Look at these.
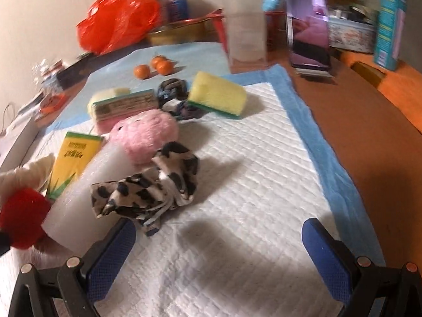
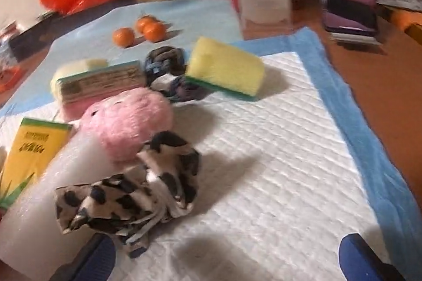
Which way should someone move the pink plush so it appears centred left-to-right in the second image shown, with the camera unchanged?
Right
